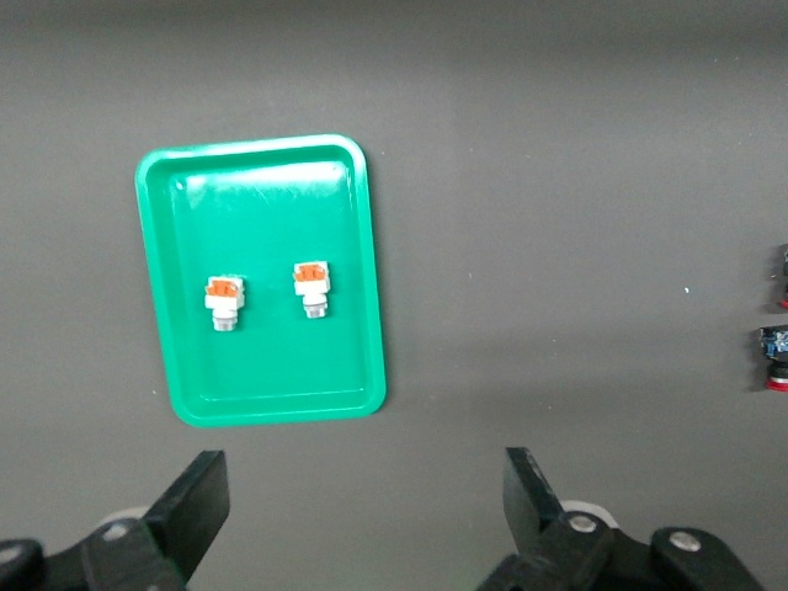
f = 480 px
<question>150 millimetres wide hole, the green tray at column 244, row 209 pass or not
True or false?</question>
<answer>false</answer>
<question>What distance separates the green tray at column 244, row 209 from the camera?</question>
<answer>That's 56.8 centimetres.</answer>
